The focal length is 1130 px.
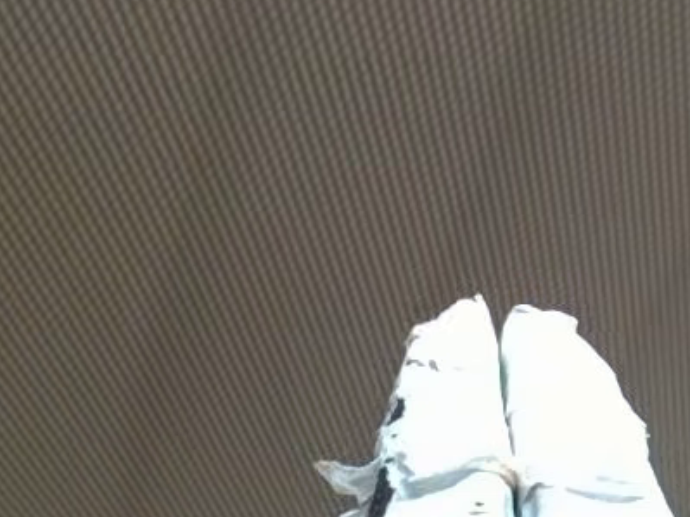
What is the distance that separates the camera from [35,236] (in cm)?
24.0

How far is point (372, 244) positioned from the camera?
0.842 feet

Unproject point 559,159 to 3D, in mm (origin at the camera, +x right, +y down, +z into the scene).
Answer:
(46, -21, 243)

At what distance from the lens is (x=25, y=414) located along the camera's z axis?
0.24 meters

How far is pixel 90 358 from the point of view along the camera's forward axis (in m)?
0.25

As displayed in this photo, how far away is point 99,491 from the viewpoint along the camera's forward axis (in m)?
0.26

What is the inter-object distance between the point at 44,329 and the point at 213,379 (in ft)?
0.13

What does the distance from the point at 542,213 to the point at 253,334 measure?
70 millimetres

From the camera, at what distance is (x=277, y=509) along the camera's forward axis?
28.0cm

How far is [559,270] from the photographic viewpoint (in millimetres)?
254

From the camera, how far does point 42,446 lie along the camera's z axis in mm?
248

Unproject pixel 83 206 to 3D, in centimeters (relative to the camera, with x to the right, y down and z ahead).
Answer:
(-5.3, -1.0, 23.9)

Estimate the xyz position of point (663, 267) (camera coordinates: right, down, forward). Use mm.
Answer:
(73, 2, 253)

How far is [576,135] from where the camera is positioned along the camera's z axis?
24.0cm
